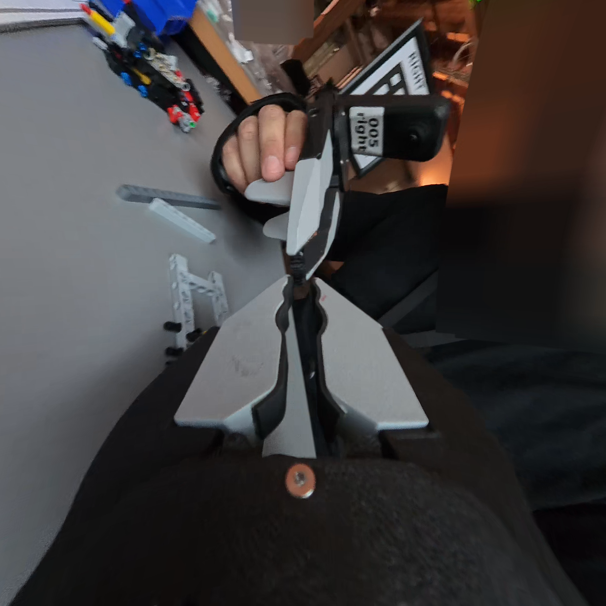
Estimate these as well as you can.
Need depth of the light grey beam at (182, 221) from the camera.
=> About 204mm.
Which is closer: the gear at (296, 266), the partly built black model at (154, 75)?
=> I'd say the gear.
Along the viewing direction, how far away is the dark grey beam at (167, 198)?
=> It's roughly 200mm from the lens.
